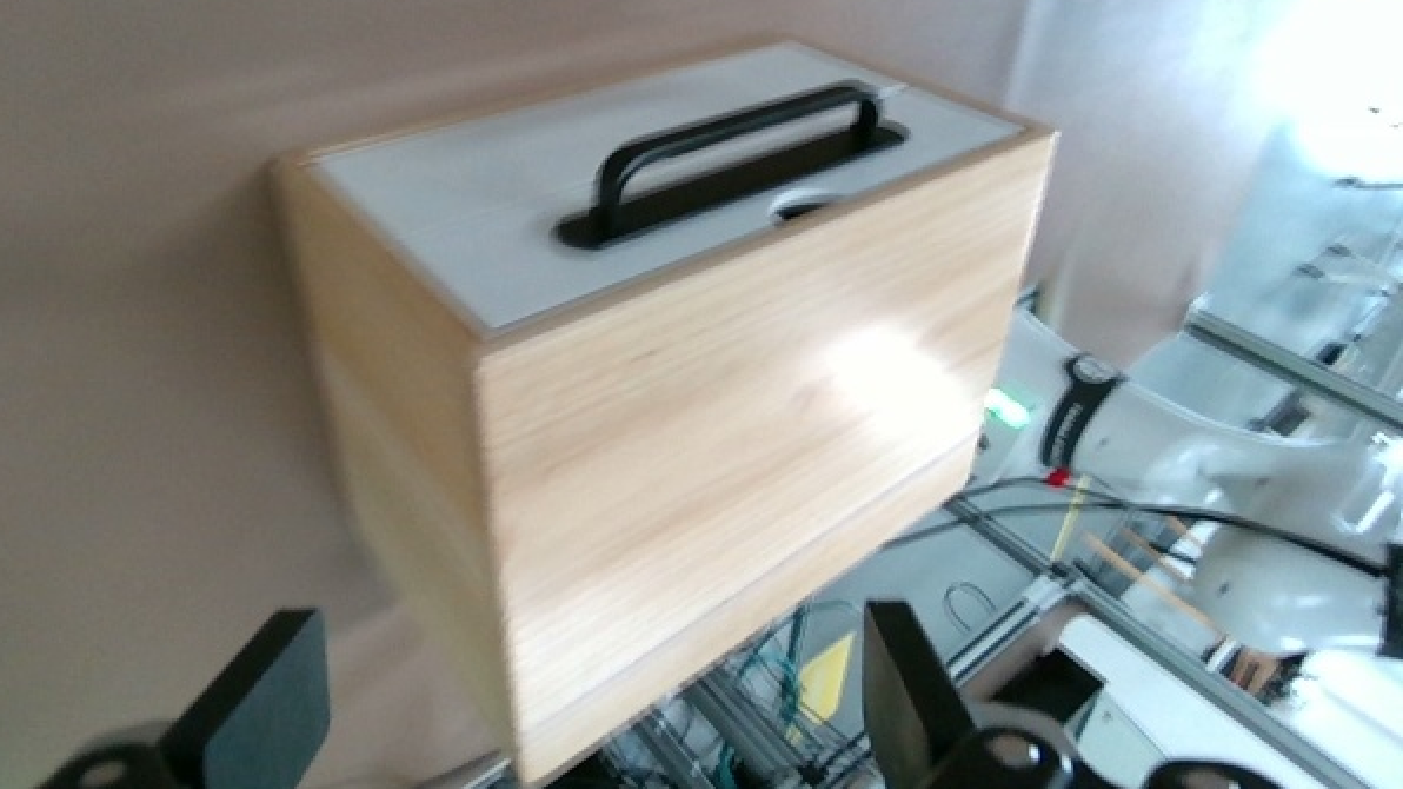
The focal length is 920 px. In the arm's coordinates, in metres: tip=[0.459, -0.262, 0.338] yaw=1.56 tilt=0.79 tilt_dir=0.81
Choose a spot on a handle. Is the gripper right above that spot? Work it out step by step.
Handle: at (733, 154)
Going straight down, the gripper lands at: (160, 75)
Gap right in the image ≈ 0.212 m
Gap up in the image ≈ -0.053 m
Image right, in the arm's axes = (cos(yaw), sin(yaw)) = (cos(1.56), sin(1.56)) = (0.011, 1.000)
Image up, in the arm's axes = (-sin(yaw), cos(yaw)) = (-1.000, 0.011)
Move = gap right × image right + gap up × image up = 0.212 × (0.011, 1.000) + (-0.053) × (-1.000, 0.011) = (0.055, 0.211) m
Goal = tip + move = (0.459, -0.262) + (0.055, 0.211) = (0.514, -0.051) m
Distance to move = √(0.055² + 0.211²) = 0.218 m
Lined up (within 0.02 m)? 0.218 ≥ 0.02, so no
